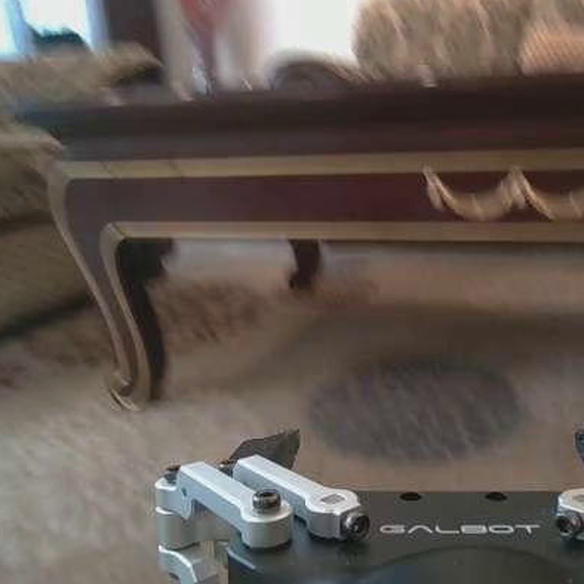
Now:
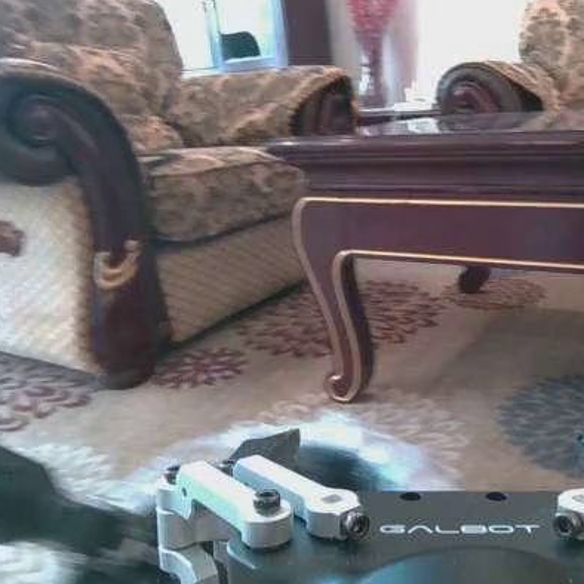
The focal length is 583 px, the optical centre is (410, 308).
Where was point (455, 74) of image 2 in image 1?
[288, 73]
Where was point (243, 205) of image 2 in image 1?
[23, 197]
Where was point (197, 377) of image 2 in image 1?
out of view
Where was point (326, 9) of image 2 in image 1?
[157, 8]
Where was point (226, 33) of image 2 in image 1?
[40, 28]
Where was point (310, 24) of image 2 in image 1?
[138, 22]
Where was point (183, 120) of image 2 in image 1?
out of view
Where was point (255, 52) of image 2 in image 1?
[75, 49]
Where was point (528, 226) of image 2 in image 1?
[310, 191]
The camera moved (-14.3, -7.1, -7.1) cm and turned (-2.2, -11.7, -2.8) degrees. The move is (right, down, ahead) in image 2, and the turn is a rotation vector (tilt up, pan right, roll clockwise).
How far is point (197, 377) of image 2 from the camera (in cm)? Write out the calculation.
Match in image 1: out of view, so can't triangulate
Depth ≈ 133.3 cm
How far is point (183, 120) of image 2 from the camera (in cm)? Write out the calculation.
Match in image 1: out of view, so can't triangulate
Depth ≈ 192.6 cm
